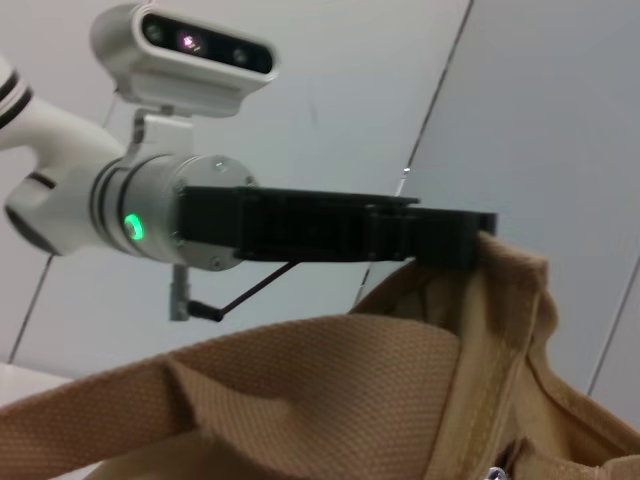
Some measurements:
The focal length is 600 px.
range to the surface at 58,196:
0.319 m.
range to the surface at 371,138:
0.843 m.
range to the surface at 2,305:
0.689 m.
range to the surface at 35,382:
0.659 m.
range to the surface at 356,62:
0.816 m.
